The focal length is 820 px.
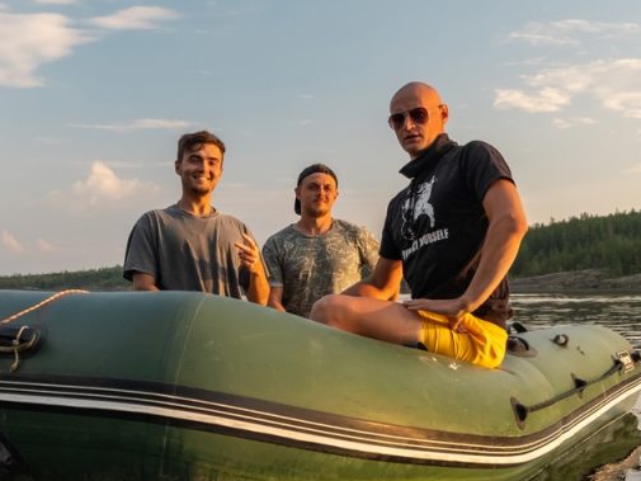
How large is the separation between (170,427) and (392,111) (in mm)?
2167

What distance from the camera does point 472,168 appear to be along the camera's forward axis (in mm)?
4070

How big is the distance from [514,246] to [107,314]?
191 cm

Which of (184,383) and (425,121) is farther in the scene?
(425,121)

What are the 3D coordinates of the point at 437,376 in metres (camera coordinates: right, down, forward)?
(0.57, 0.66, 3.98)

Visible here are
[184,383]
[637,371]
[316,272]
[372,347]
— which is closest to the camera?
[184,383]

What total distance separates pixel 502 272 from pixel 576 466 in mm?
2328

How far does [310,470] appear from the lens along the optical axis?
339cm

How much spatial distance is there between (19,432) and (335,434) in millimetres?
1329

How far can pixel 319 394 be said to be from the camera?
3.42 m

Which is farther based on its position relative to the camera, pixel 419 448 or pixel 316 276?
pixel 316 276

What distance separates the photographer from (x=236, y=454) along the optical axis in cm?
323

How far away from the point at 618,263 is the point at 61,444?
6632cm

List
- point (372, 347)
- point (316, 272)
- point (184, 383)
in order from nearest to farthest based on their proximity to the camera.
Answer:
1. point (184, 383)
2. point (372, 347)
3. point (316, 272)

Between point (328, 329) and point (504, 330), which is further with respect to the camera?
point (504, 330)

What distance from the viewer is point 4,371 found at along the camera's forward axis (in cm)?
339

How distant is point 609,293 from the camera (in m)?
46.4

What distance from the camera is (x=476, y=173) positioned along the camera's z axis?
4.03 meters

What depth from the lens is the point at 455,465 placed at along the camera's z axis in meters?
3.93

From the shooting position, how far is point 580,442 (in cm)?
604

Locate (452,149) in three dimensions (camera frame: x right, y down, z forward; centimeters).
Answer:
(68, -47, 432)

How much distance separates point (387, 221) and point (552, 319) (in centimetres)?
1753

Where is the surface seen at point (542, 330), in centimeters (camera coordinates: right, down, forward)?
(178, 73, 661)
